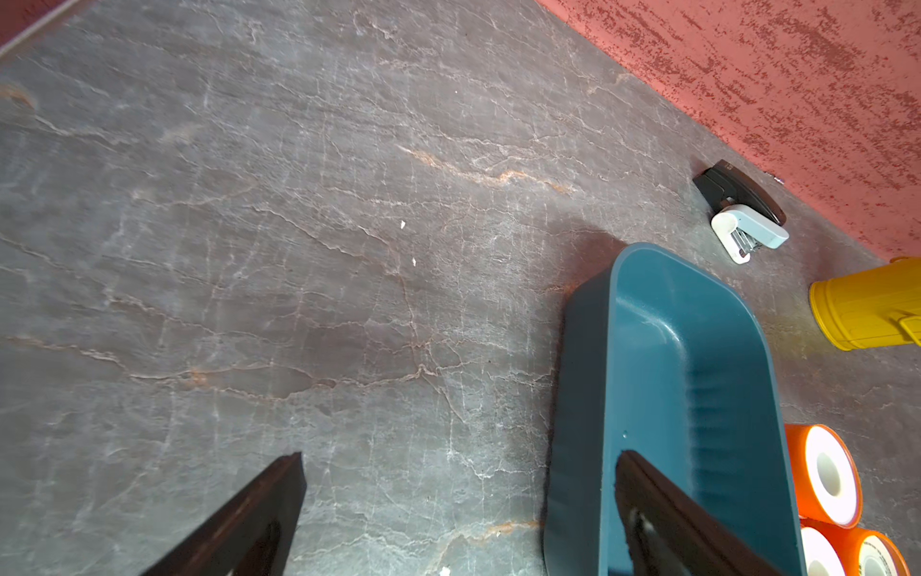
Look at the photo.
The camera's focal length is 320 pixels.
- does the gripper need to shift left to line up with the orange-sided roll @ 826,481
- No
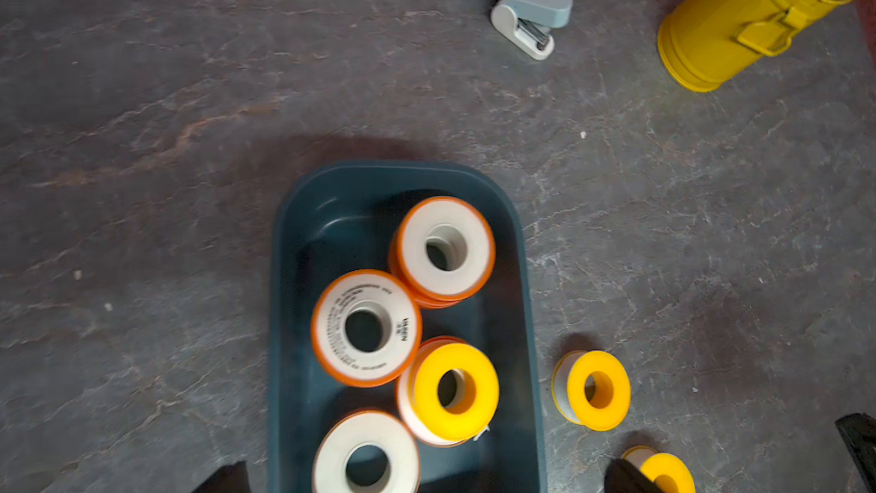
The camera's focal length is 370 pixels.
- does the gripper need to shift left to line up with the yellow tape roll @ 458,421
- No
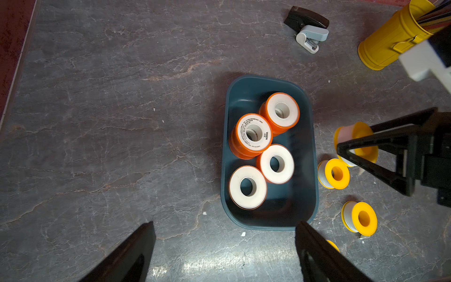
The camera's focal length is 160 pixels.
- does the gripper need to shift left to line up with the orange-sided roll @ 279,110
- No
